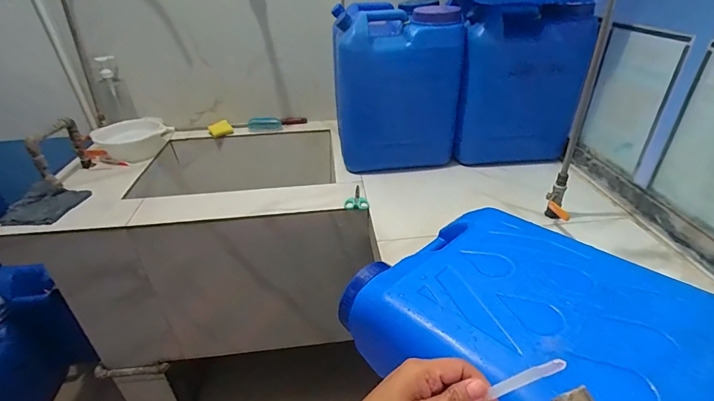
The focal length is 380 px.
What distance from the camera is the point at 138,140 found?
1.187m

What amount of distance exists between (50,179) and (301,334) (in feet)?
2.788

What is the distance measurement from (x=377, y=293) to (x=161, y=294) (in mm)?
807

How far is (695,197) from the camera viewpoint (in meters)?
0.734

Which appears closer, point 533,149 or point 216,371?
point 533,149

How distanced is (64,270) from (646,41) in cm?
157.1

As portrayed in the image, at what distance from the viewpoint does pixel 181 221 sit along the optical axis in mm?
925

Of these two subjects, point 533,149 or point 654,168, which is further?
point 533,149

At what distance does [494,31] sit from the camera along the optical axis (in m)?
0.951

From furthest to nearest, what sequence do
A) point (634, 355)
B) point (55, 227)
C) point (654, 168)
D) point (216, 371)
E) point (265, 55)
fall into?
1. point (265, 55)
2. point (216, 371)
3. point (55, 227)
4. point (654, 168)
5. point (634, 355)

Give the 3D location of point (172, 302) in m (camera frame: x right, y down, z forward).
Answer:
(-0.520, 0.286, 1.058)

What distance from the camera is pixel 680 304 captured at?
43.0 centimetres

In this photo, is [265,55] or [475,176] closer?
[475,176]

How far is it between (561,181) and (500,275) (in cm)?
47.6

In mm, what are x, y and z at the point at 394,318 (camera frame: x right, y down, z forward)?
(47, 148, 471)

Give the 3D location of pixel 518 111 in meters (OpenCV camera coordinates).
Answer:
(0.436, -0.241, 1.017)

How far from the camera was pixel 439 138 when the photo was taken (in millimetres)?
1116

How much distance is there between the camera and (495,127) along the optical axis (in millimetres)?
1043

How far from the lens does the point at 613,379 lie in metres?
0.368

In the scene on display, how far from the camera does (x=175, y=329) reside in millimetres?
1111

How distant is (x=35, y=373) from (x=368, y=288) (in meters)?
1.494

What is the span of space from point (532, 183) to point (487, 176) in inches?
4.89

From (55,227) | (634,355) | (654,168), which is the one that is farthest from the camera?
(55,227)
